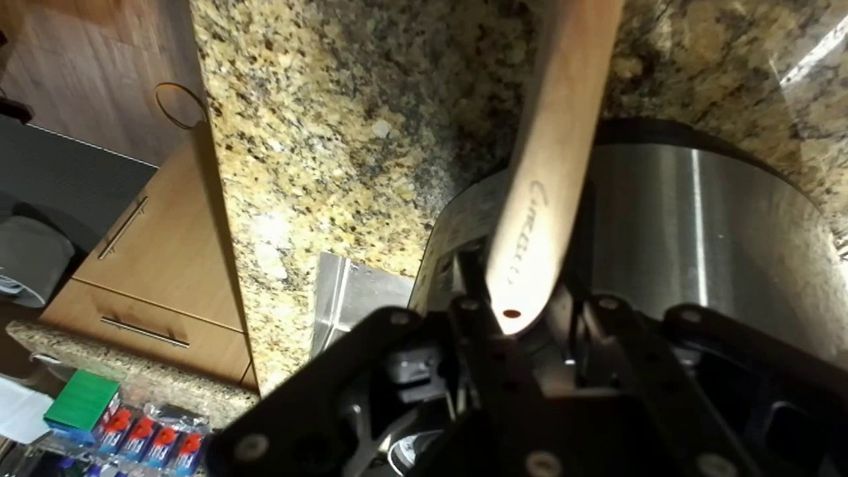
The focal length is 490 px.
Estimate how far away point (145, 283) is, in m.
1.176
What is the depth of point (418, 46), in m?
0.280
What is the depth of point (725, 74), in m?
0.252
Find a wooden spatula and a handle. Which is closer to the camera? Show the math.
Wooden spatula: pixel (548, 163), depth ≈ 14.9 cm
Handle: pixel (140, 207), depth ≈ 128.7 cm
Depths: 14.9 < 128.7
Answer: wooden spatula
